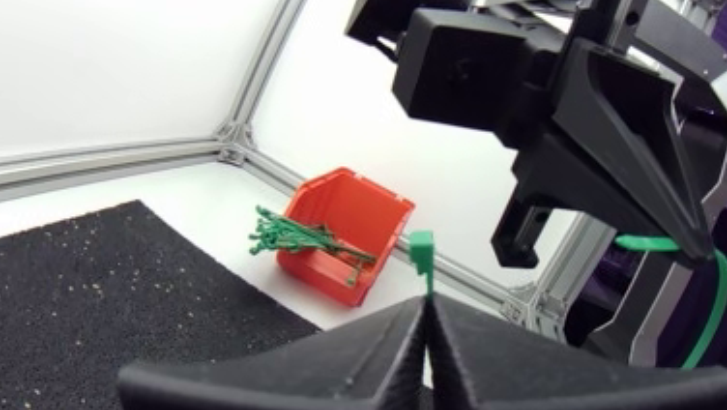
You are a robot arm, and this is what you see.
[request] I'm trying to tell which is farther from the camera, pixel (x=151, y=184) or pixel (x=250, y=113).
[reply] pixel (x=250, y=113)
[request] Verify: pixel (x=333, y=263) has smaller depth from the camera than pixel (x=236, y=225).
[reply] Yes
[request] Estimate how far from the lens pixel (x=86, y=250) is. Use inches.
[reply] 16.1
